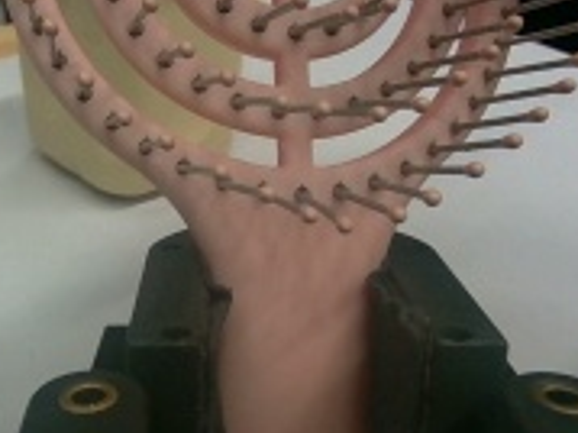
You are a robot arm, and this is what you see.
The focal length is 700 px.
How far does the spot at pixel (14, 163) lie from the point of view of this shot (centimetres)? approximately 33.4 centimetres
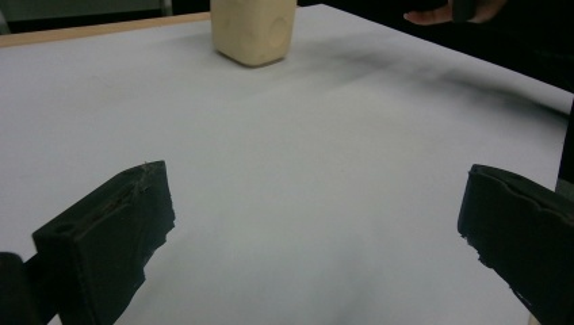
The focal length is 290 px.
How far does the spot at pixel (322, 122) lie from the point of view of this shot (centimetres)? approximately 29.1 centimetres
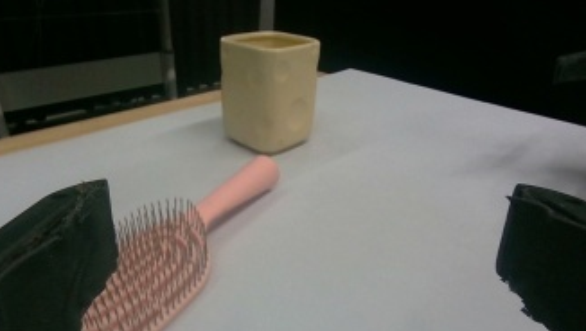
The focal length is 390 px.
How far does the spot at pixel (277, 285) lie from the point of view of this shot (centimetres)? approximately 25.0 centimetres
